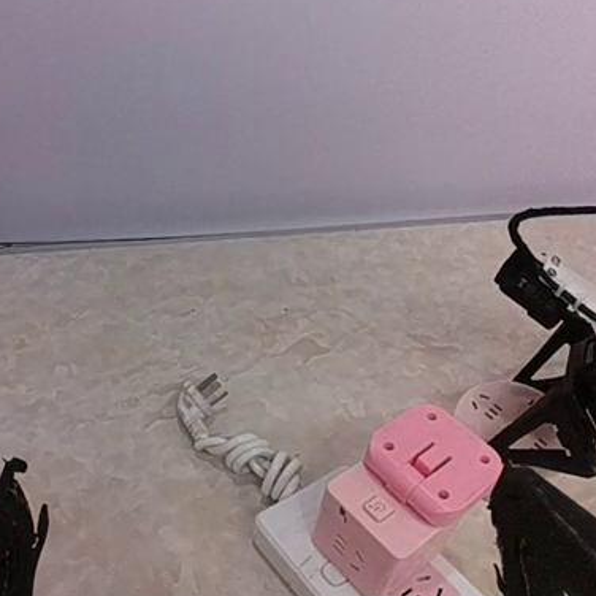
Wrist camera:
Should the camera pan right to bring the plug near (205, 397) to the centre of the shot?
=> no
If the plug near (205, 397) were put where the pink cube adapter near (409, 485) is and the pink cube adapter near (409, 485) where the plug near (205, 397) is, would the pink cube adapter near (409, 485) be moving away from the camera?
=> yes
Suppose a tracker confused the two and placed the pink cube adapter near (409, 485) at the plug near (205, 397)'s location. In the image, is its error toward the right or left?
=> left
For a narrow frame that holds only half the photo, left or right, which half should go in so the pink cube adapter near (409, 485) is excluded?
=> left
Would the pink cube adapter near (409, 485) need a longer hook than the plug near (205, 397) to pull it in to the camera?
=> no
